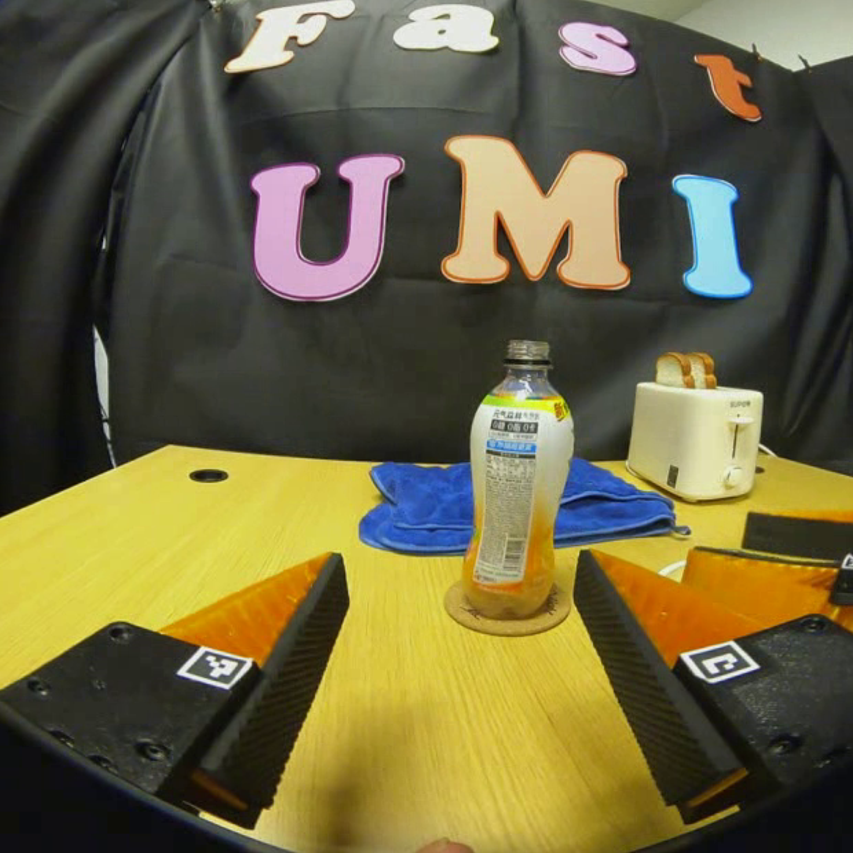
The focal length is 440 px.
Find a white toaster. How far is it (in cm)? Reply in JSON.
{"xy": [695, 424], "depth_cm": 47.1}
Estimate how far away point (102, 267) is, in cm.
51.9
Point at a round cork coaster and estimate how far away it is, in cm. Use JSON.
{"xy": [498, 626], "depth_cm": 22.9}
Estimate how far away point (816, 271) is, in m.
0.735
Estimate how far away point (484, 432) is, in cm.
22.2
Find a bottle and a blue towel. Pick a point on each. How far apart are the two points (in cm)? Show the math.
Bottle: pixel (523, 427), depth: about 21.5 cm
Blue towel: pixel (420, 523), depth: about 36.6 cm
Offset across the image: about 13.7 cm
Depth offset = 36.6 - 21.5 = 15.1 cm
Straight-line distance = sqrt(offset across the image^2 + depth offset^2) = sqrt(13.7^2 + 15.1^2) = 20.4 cm
